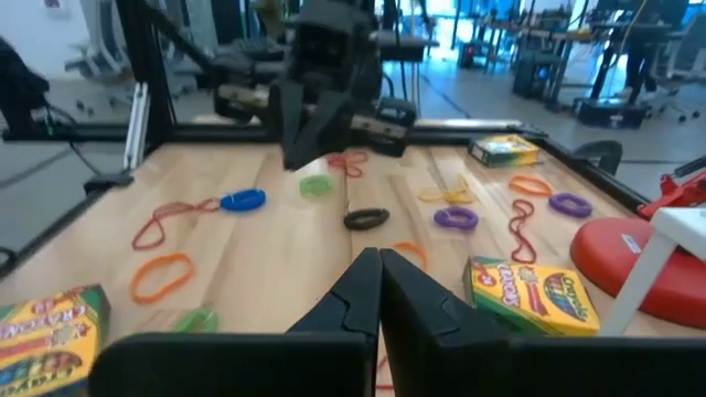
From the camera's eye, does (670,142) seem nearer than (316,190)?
No

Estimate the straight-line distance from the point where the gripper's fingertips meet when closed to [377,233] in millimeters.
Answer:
316

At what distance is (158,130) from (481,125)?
2.096ft

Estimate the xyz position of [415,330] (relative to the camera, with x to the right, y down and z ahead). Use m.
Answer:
(0.012, 0.025, 0.068)

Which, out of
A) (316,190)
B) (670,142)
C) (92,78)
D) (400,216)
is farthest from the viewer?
(92,78)

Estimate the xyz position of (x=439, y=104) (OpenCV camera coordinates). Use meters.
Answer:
(0.962, -1.040, 3.875)

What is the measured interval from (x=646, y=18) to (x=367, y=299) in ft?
16.044

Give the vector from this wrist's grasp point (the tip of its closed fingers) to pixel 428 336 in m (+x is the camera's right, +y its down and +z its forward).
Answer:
(0.003, 0.005, -0.049)

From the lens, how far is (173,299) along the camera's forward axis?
1.052ft

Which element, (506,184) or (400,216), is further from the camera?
(506,184)

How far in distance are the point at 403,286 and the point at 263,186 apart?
1.520ft

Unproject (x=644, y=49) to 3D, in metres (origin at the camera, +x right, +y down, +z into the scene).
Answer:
(2.995, -1.540, 3.616)

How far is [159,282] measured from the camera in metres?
0.339

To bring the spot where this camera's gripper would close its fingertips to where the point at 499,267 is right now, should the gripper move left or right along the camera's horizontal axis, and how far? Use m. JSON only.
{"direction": "right", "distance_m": 0.127}

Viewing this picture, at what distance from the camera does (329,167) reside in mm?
586

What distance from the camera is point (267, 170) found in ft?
1.870

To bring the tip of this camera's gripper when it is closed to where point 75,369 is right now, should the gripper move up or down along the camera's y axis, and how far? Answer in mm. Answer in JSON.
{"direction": "down", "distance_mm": 91}

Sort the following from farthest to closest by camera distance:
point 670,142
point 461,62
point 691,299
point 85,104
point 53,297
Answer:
point 461,62
point 85,104
point 670,142
point 691,299
point 53,297

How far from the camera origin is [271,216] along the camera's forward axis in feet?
1.475

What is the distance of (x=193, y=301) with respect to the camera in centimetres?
32.0

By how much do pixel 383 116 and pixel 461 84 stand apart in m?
5.196

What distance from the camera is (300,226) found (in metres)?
0.431

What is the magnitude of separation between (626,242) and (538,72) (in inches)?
179.73

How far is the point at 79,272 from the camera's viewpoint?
13.71 inches

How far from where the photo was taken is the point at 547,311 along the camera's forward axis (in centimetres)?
28.4

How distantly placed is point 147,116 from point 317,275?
1.503 feet
